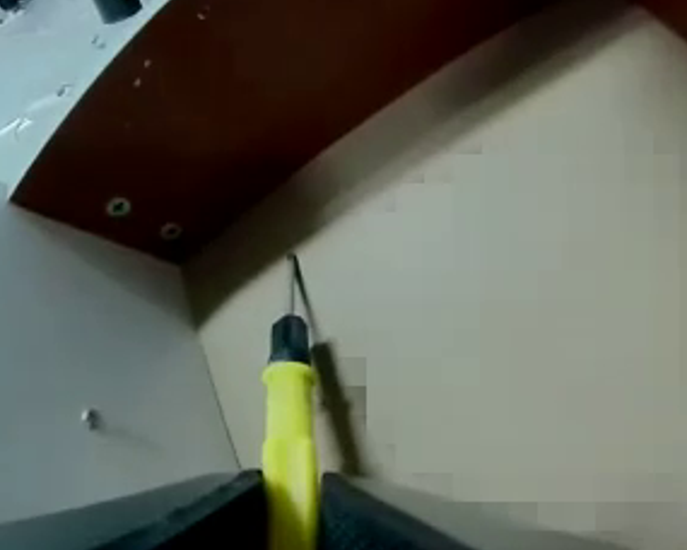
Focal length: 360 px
Query: How far is the spot at pixel [601, 256] to the spot at pixel [468, 203] (mm)? A rough figure will do.
Result: ~53 mm
Query: How far do you reckon the spot at pixel [476, 203] is from the spot at pixel [615, 227] (mm)? A rough figure will do.
Result: ~53 mm
Query: Could you figure out which of the spot at pixel [601, 256] and the spot at pixel [476, 203] is farther away?
Result: the spot at pixel [476, 203]
Query: The spot at pixel [615, 227] — depth (mm)? A rough figure will do.
Result: ~121 mm
Query: How far away from the viewer does the spot at pixel [558, 13] sit (mm)? A rough figure will do.
Result: ~138 mm
